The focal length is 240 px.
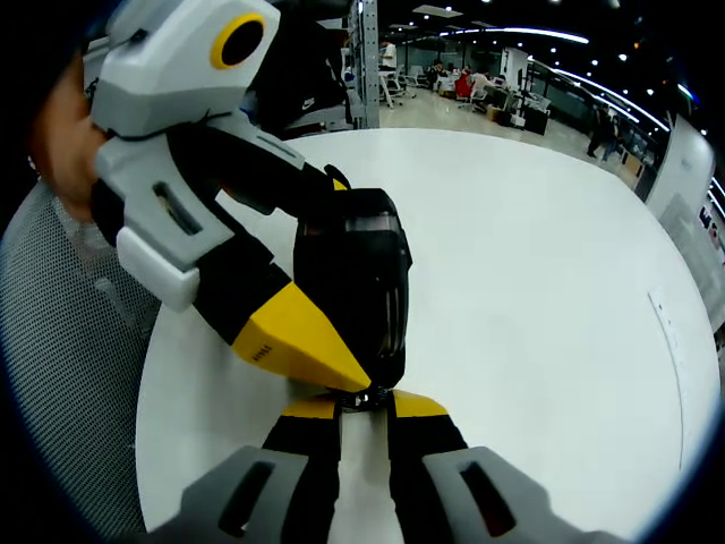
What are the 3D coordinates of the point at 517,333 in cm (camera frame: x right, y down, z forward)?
(10.4, 3.6, 14.1)

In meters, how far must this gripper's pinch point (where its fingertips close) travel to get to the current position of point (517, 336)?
0.103

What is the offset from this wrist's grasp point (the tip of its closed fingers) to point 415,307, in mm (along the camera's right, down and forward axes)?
(28, -44, 32)

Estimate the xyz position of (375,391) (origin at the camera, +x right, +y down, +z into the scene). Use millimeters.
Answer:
(4, 56, 112)

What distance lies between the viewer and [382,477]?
3.68 inches

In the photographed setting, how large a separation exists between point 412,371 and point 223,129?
0.564 feet

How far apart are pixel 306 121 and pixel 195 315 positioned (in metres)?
0.870

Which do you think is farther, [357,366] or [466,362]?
[466,362]

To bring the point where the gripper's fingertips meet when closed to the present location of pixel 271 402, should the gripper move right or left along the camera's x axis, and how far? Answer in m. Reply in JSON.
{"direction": "left", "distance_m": 0.060}

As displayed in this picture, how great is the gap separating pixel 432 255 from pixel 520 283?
7.8 centimetres

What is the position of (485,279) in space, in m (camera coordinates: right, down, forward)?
(0.092, -0.002, 0.170)

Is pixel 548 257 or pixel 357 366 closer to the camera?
pixel 357 366

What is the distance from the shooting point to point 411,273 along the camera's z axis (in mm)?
175

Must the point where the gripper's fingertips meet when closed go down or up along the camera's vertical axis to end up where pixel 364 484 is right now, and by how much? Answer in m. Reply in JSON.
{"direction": "down", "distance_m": 0.043}

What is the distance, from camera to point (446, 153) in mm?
319

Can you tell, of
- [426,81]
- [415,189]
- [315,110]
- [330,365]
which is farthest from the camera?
[426,81]

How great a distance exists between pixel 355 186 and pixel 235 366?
216mm

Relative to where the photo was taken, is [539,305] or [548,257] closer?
[539,305]

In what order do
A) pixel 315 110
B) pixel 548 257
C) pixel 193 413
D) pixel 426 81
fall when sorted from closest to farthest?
pixel 193 413, pixel 548 257, pixel 315 110, pixel 426 81

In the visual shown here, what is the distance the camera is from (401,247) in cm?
8.4

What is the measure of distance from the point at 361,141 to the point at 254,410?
39.6cm

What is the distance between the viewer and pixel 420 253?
0.188 metres

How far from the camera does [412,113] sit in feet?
9.722

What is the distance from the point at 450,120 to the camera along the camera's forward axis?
2.794 metres

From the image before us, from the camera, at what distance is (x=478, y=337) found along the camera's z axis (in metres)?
0.141

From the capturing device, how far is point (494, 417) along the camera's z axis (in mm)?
109

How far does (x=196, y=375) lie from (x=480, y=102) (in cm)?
506.2
